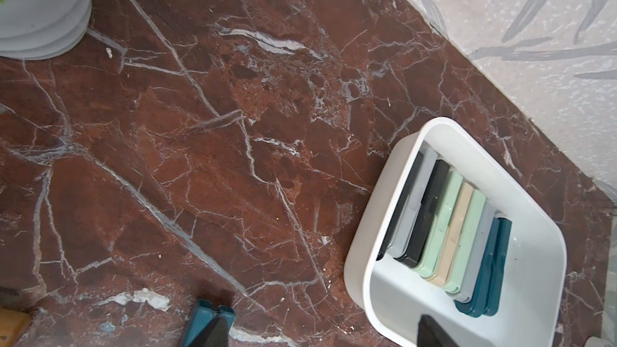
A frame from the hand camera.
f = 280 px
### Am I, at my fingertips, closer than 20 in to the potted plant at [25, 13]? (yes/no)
yes

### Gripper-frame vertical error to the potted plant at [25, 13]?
up: 3.7 in

